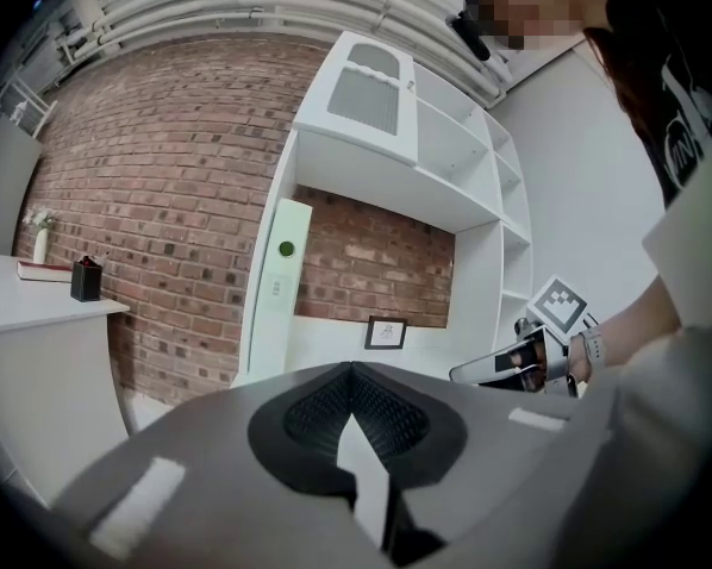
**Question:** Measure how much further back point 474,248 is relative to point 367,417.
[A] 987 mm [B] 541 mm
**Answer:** [B]

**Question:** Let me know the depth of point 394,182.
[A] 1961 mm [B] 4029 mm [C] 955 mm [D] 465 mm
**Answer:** [D]

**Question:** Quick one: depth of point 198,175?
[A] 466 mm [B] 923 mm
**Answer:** [A]

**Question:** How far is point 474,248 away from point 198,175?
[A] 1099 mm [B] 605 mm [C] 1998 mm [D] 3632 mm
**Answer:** [A]

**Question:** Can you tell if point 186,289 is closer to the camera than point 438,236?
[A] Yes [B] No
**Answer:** [A]

